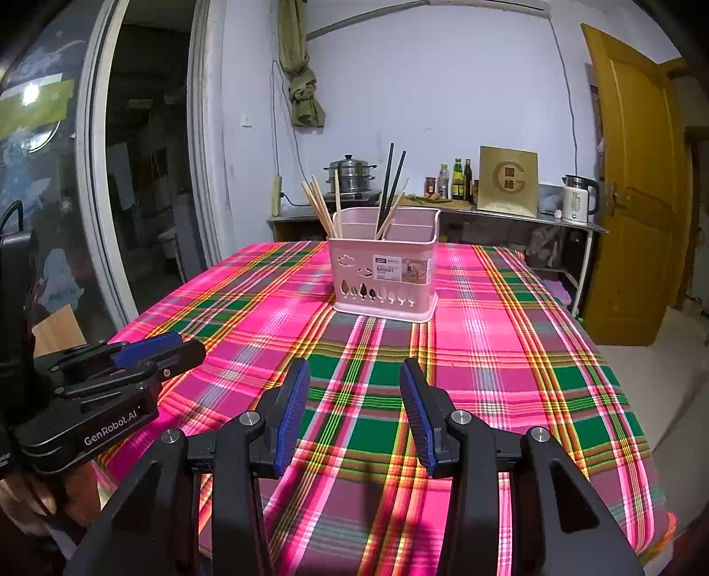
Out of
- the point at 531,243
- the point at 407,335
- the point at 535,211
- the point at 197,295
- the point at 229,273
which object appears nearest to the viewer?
the point at 407,335

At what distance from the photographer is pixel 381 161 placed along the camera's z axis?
1.561 metres

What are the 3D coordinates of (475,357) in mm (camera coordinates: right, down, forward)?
(137, 67, 278)

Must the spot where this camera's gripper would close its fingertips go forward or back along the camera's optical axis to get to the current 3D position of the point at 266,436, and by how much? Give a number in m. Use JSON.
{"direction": "back", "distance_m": 0.060}

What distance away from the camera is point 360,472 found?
172mm

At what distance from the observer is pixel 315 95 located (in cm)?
147.2

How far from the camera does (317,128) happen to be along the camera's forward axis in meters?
1.582

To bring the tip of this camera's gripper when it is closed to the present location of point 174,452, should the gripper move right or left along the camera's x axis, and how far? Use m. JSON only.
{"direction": "left", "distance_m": 0.052}

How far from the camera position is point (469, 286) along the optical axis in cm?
44.5

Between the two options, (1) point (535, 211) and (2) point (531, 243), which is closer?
(1) point (535, 211)

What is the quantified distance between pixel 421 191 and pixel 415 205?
0.455 m

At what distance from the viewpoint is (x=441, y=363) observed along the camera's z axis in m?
0.276

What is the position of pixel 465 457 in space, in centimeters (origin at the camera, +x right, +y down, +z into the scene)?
(3.0, 4.2, 5.8)

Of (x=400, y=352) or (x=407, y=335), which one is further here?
(x=407, y=335)

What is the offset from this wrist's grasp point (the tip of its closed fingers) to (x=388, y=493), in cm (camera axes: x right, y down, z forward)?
(2.4, 10.1, 2.5)

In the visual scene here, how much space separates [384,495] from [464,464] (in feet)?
0.448

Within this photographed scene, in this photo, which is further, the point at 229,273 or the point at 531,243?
the point at 531,243

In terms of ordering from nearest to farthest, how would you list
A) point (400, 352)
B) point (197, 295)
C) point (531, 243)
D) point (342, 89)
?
1. point (400, 352)
2. point (197, 295)
3. point (531, 243)
4. point (342, 89)

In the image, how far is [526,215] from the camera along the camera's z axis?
103.2 cm

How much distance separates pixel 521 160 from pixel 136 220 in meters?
3.417

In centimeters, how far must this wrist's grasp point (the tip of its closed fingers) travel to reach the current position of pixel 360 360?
16.8

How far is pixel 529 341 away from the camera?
286mm

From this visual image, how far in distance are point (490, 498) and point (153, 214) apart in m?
3.492

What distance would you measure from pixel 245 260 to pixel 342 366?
49.2 cm

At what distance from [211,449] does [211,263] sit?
4.929 ft

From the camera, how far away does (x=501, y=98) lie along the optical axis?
1.112m

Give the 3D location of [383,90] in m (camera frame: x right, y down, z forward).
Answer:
(0.193, -1.299, 1.341)
